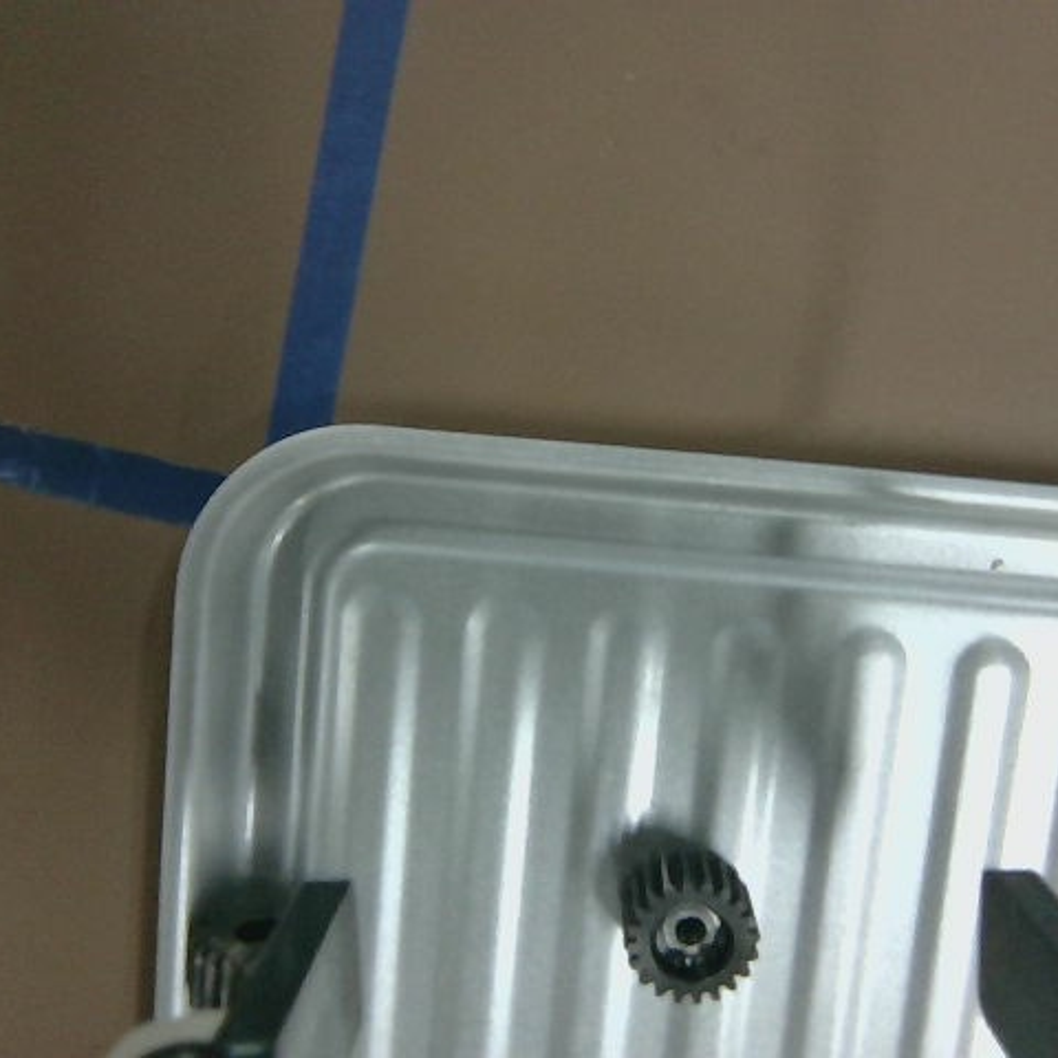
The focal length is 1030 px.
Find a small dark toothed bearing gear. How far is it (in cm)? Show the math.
Position in the image: (686, 913)
Endpoints: (624, 938), (752, 912)
Apparent size = sqrt((752 - 624)^2 + (938 - 912)^2) = 131 px
Physical size: about 2.1 cm
Distance from the camera = focal length * physical size / apparent size = 1030 * 2.1 / 131 = 16.5 cm
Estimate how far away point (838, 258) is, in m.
0.16
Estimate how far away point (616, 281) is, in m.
0.17
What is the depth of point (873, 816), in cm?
17.2
